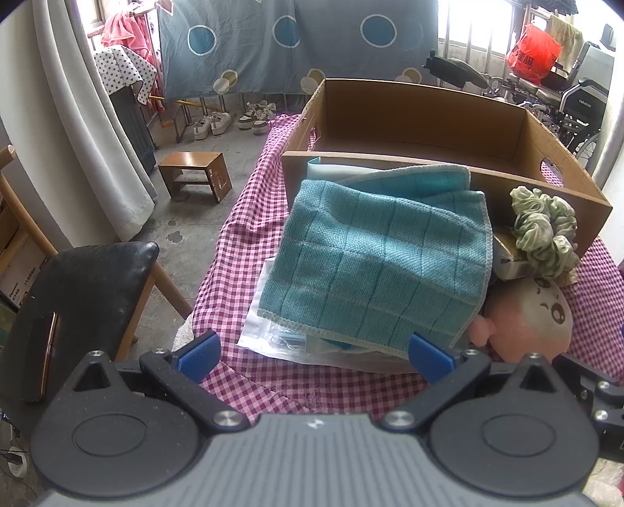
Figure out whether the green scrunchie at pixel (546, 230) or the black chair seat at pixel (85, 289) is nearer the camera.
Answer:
The green scrunchie.
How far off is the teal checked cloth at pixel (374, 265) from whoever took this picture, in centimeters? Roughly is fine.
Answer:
17 cm.
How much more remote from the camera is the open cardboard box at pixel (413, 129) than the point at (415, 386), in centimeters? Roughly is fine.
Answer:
23 cm.
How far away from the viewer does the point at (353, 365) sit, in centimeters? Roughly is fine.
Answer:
23 cm.
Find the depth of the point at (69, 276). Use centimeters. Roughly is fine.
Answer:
39 cm.
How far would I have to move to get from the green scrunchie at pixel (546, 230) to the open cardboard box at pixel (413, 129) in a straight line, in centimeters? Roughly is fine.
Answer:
36 cm.
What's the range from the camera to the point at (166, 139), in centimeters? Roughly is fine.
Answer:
171 cm.
